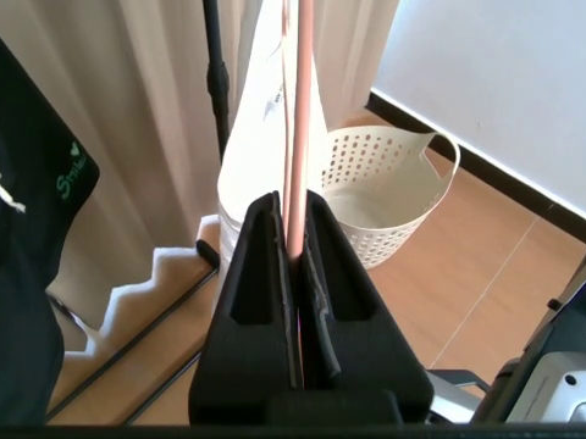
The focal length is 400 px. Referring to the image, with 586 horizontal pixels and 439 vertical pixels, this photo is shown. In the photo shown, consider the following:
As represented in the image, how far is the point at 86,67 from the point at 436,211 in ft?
4.341

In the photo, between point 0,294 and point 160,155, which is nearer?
point 0,294

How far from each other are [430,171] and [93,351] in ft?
3.891

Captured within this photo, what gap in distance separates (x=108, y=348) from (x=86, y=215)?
531 millimetres

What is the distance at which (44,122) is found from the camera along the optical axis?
1.860ft

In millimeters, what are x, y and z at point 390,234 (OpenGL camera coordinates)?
(273, -44, -1169)

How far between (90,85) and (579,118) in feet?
4.654

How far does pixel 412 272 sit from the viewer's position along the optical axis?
143.9 centimetres

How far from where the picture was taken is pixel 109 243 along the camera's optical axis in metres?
0.971

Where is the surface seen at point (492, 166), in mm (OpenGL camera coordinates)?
(771, 208, -1623)

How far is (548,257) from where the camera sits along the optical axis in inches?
60.32

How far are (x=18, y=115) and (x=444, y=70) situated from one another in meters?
1.401

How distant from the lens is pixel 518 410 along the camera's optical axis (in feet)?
1.098

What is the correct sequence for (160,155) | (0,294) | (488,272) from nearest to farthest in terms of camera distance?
(0,294), (160,155), (488,272)

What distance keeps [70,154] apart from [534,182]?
1578 millimetres

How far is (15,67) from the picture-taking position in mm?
499

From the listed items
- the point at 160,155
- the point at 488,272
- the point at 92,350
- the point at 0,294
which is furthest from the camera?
the point at 488,272

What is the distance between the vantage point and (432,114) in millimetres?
1647

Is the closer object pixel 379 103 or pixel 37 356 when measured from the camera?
pixel 37 356

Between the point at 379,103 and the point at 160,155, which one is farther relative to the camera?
the point at 379,103

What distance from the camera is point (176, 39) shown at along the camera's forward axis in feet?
2.560

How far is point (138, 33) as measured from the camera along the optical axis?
655 mm

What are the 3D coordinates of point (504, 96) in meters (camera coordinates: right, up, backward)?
(0.718, 0.420, -1.424)
